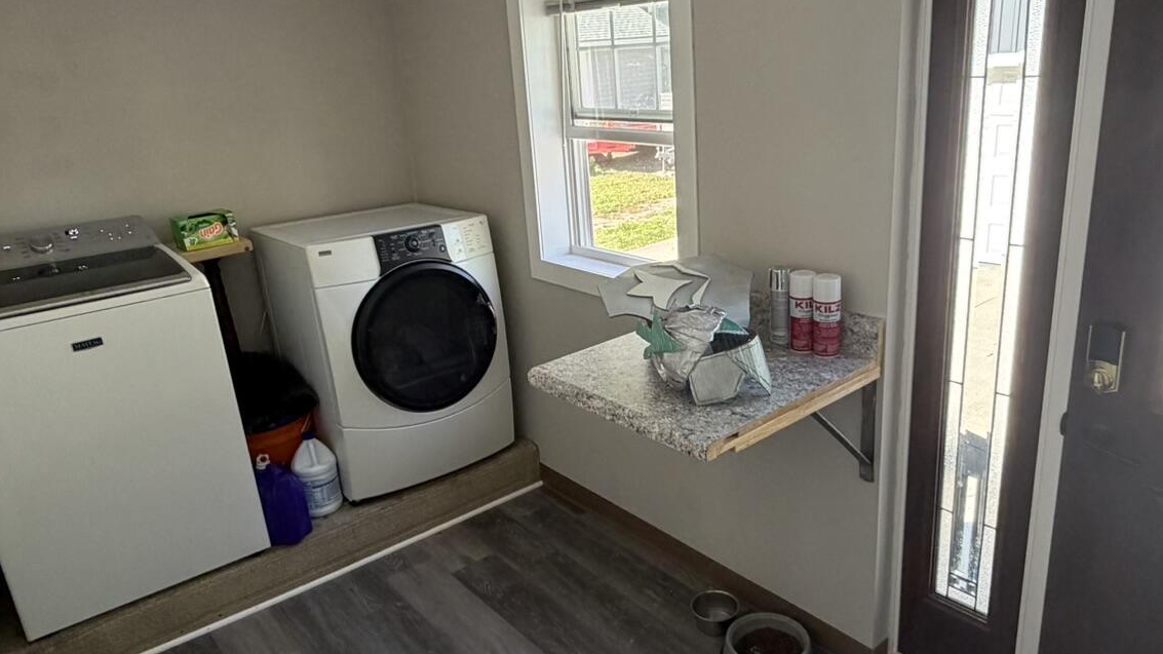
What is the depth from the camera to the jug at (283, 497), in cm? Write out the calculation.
Opposite edges: (266, 457), (286, 547)
Physical size across the view ≈ 32.0 cm
Size in the image = √((286 − 266)² + (547 − 457)²) = 92 px
Focal length ≈ 850 px
Depth = focal length × physical size ÷ size in the image = 850 × 32.0 ÷ 92 = 295.7 cm
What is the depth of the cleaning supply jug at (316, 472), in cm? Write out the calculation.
Opposite edges: (304, 439), (334, 513)
Physical size across the view ≈ 29.6 cm
Size in the image = √((334 − 304)² + (513 − 439)²) = 80 px
Depth = focal length × physical size ÷ size in the image = 850 × 29.6 ÷ 80 = 314.5 cm
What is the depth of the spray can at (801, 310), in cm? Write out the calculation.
Opposite edges: (802, 268), (799, 352)
Physical size across the view ≈ 21.6 cm
Size in the image = √((802 − 799)² + (352 − 268)²) = 84 px
Depth = focal length × physical size ÷ size in the image = 850 × 21.6 ÷ 84 = 218.6 cm
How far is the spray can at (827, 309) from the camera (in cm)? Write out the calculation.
Opposite edges: (827, 272), (827, 357)
Physical size across the view ≈ 21.7 cm
Size in the image = 357 − 272 = 85 px
Depth = focal length × physical size ÷ size in the image = 850 × 21.7 ÷ 85 = 217.0 cm
